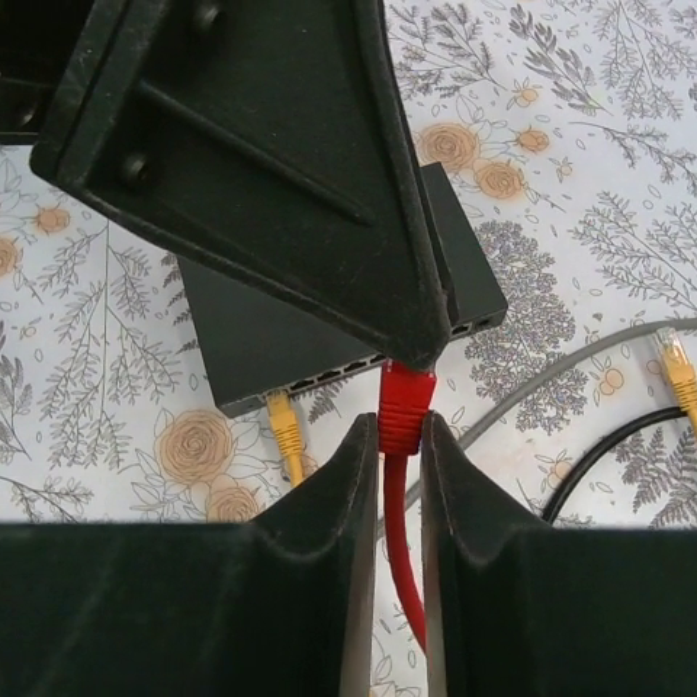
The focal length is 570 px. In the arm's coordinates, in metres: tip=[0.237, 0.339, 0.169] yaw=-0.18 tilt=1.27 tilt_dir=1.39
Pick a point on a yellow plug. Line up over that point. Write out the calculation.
Yellow plug: at (683, 376)
Where the gripper would land: (401, 428)
Offset right in the picture: about 0.143 m
Offset up in the picture: about 0.063 m
Picture right, in the arm's axes = (cos(yaw), sin(yaw)) = (cos(-0.18), sin(-0.18)) = (0.984, -0.179)
Picture up, in the arm's axes = (-sin(yaw), cos(yaw)) = (0.179, 0.984)
Move = offset right * picture right + offset up * picture up = 0.143 * (0.984, -0.179) + 0.063 * (0.179, 0.984) = (0.152, 0.036) m
Goal = tip + move = (0.237, 0.339) + (0.152, 0.036) = (0.389, 0.375) m
Distance to move = sqrt(0.152^2 + 0.036^2) = 0.156 m
Already lined up (within 0.02 m)? 0.156 >= 0.02, so no
